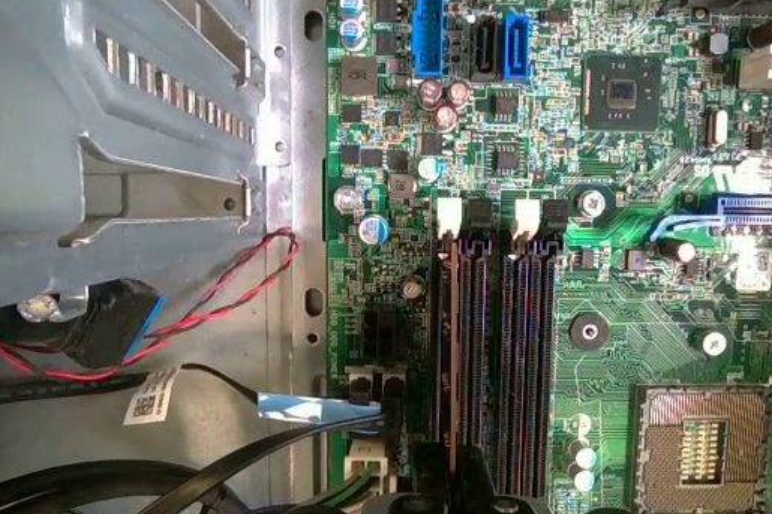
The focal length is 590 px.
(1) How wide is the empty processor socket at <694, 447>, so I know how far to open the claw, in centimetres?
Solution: 4.1 centimetres.
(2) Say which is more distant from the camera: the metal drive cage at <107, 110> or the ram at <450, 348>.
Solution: The ram.
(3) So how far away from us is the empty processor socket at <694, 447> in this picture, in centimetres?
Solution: 18.6 centimetres.
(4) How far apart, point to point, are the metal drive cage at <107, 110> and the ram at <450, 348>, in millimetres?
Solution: 113 millimetres.
